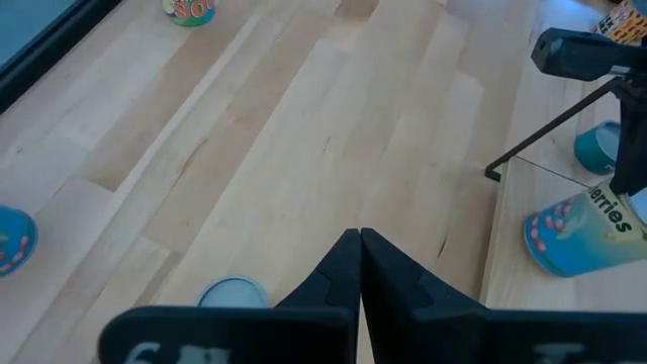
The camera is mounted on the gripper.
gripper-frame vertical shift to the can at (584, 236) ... 78 millimeters down
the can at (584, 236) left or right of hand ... Right
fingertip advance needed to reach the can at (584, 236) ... 146 millimeters
